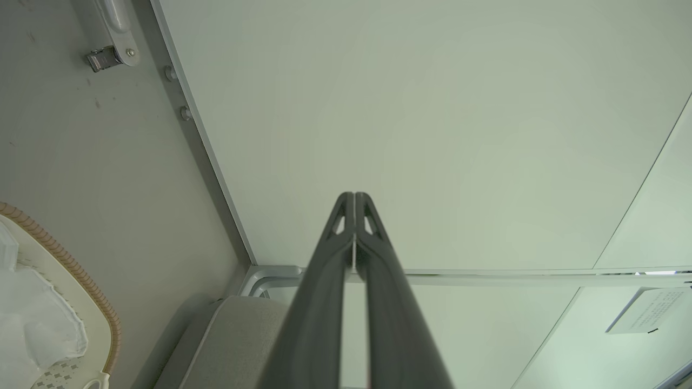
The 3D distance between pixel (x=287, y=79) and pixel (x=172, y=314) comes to 64 cm.
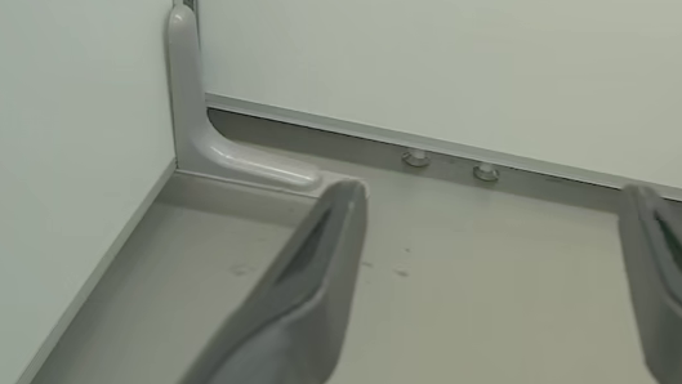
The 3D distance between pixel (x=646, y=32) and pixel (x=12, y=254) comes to 63 cm.
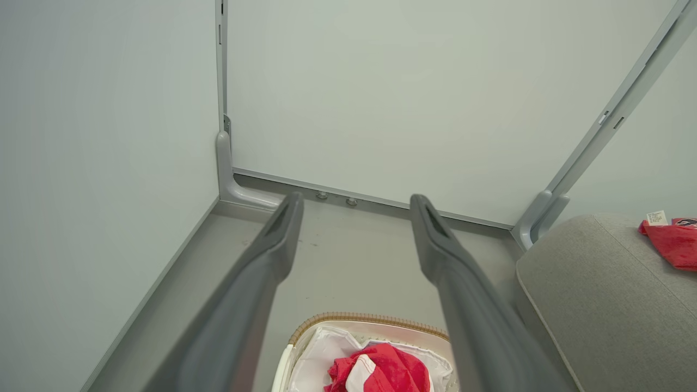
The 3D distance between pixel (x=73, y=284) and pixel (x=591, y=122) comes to 107 cm.
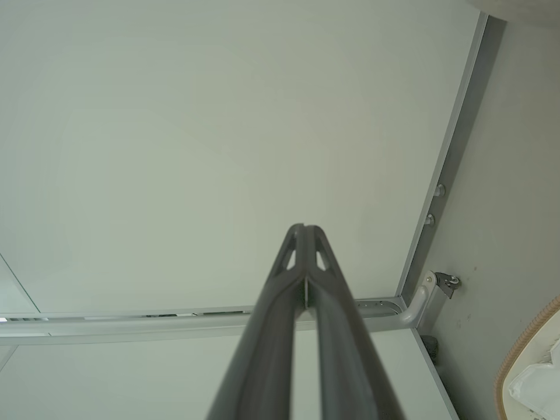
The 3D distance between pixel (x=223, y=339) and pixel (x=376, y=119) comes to 69 cm.
